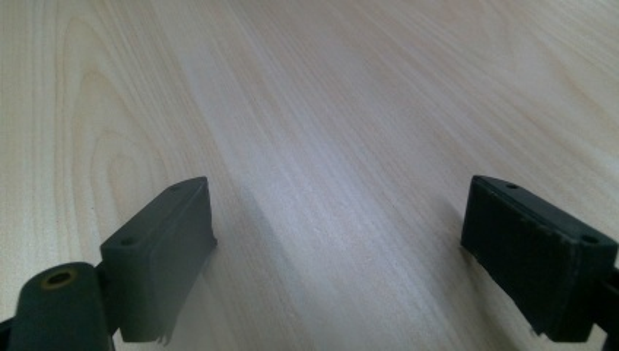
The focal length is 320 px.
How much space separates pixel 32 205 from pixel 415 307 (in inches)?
5.19

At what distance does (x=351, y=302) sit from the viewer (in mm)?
93

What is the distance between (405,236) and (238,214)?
0.055 metres

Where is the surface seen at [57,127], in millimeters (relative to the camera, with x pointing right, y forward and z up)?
(-101, 126, 19)

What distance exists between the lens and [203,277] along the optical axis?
9.8 centimetres

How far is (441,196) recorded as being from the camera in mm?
108

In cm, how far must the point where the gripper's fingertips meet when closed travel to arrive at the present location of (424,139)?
4.0

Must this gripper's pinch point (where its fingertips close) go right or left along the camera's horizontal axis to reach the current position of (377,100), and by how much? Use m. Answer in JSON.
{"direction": "right", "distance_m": 0.019}

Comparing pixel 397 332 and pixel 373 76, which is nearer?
pixel 397 332

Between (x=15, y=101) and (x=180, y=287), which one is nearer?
(x=180, y=287)

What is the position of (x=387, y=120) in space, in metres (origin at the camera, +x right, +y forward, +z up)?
(0.031, 0.124, 0.021)

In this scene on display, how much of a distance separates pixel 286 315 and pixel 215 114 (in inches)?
3.17

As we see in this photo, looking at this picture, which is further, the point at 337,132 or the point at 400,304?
the point at 337,132

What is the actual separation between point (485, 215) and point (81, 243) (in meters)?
0.122

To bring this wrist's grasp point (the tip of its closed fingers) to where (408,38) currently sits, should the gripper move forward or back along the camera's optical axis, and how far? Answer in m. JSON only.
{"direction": "forward", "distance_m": 0.034}

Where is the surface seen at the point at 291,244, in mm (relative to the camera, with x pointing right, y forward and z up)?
(-6, 102, -22)

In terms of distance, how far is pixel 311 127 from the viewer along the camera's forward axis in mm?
124

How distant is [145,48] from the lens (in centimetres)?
14.7

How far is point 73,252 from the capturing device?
10.2 cm

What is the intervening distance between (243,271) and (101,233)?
5.0 cm

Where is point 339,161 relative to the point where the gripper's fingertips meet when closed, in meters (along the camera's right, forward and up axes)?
(0.002, 0.004, 0.011)

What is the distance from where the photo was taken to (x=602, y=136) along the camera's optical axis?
0.118 metres

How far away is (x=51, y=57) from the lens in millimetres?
145

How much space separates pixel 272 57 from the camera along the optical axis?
14.3cm

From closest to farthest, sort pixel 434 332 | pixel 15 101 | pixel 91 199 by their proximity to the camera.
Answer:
pixel 434 332, pixel 91 199, pixel 15 101

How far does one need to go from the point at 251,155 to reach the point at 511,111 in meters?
0.103

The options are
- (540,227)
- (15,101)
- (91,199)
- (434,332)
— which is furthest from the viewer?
(15,101)
